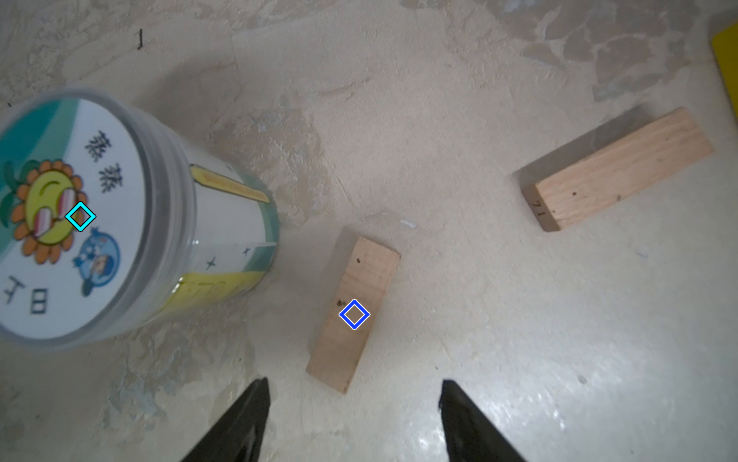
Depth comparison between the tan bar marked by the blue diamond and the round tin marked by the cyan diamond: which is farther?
the tan bar
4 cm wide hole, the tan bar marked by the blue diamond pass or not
yep
